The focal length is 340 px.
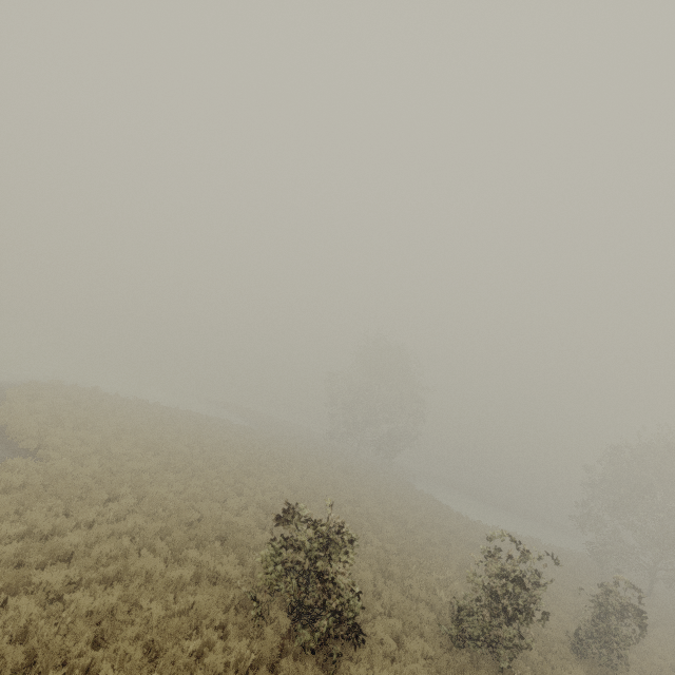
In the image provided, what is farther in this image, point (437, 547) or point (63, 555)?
point (437, 547)

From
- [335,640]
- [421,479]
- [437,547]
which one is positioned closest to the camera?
[335,640]

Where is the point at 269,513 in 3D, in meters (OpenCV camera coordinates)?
(-3.11, 8.04, 15.45)

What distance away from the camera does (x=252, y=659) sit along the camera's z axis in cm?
736

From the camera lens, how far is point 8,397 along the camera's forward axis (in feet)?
59.4

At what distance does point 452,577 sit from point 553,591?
10.3 meters

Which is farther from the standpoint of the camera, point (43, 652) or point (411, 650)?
point (411, 650)

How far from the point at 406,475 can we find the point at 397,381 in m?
16.1

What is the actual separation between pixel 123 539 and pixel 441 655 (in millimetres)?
9430

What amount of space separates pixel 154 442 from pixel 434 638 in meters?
15.9

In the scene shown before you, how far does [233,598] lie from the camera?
30.2 feet

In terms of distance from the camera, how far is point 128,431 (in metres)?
19.2

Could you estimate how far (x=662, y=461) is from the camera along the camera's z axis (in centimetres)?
3075

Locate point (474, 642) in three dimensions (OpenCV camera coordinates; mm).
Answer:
(4240, 9478, 10477)

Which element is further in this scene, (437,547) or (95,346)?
(95,346)

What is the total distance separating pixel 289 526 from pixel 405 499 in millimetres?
26290

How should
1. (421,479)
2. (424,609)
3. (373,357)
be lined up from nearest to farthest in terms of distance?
(424,609) < (373,357) < (421,479)
